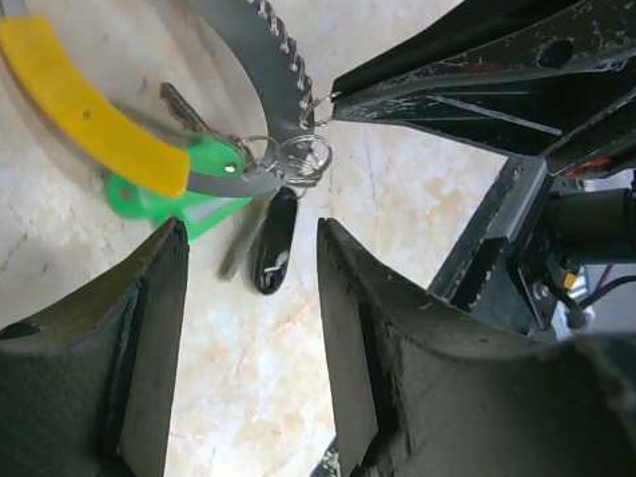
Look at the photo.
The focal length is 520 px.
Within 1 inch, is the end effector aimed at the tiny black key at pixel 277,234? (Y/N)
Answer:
N
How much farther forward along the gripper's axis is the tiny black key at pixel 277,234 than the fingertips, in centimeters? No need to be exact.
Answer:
4 centimeters
